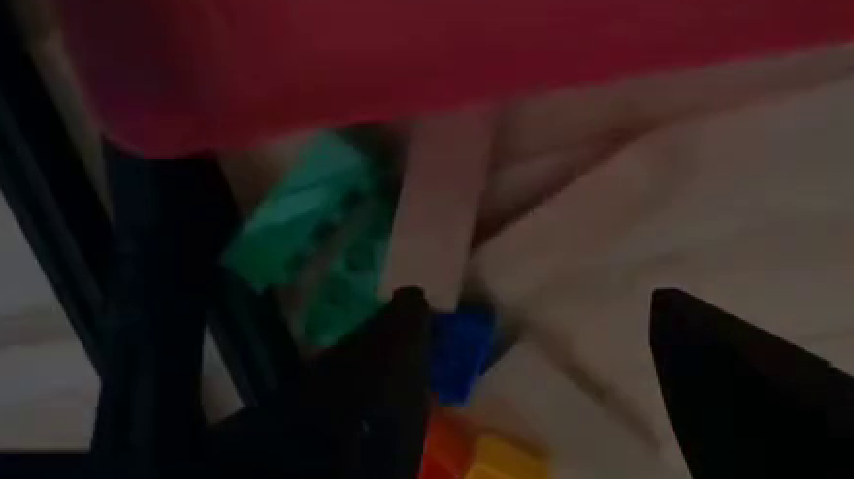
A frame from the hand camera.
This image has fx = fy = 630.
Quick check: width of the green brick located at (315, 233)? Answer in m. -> 0.024m.
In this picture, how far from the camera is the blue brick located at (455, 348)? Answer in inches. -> 9.2in.
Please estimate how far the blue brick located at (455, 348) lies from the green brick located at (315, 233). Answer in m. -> 0.066m.
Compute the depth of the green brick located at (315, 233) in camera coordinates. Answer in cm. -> 21.8cm.
